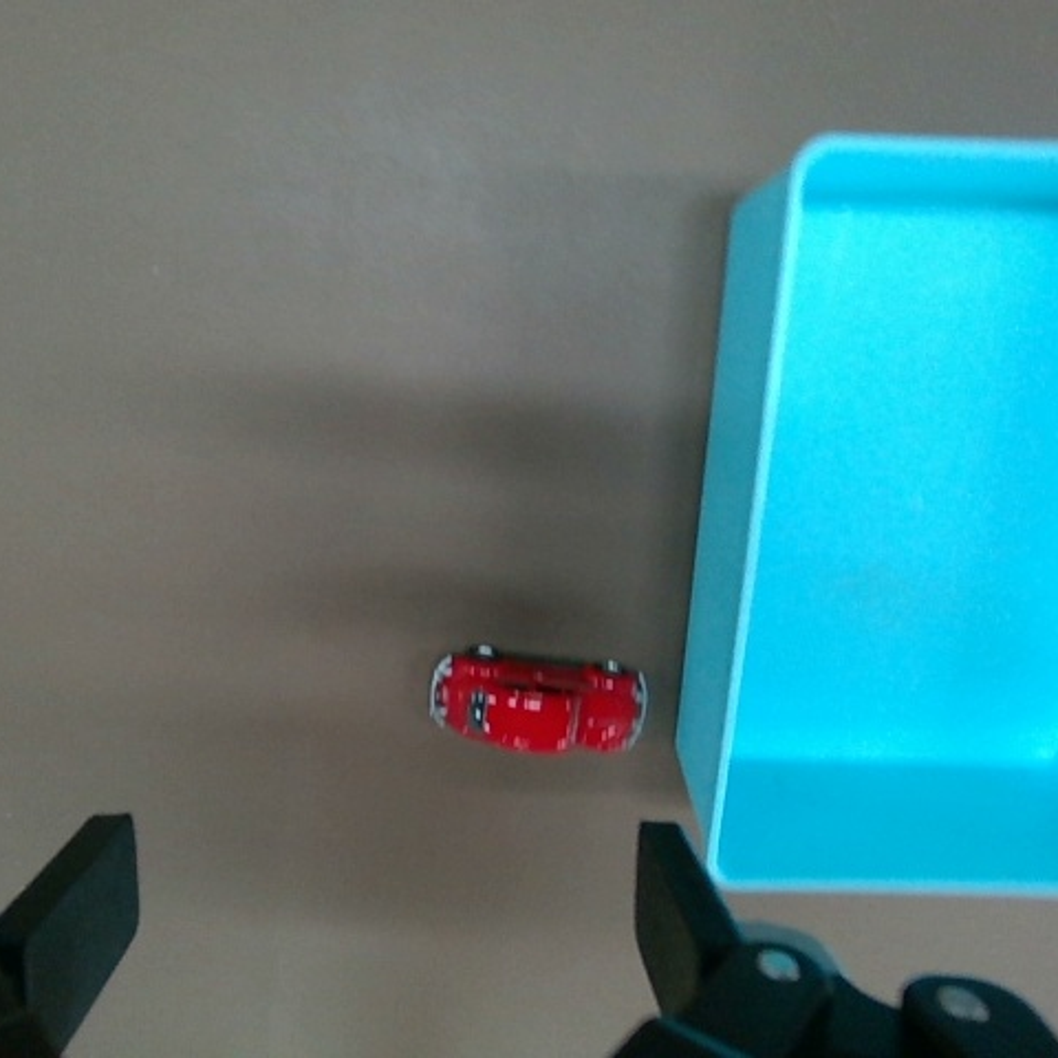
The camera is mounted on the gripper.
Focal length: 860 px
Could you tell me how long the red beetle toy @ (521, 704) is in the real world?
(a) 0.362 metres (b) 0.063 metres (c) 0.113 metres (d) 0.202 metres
(c) 0.113 metres
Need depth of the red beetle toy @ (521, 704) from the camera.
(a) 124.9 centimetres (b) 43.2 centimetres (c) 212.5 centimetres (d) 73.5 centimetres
(b) 43.2 centimetres
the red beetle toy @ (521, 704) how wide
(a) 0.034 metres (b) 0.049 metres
(b) 0.049 metres
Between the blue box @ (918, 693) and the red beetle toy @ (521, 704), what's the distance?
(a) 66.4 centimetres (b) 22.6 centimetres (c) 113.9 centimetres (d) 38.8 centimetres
(b) 22.6 centimetres
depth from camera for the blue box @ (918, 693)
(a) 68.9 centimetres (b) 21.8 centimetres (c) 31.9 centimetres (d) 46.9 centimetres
(d) 46.9 centimetres
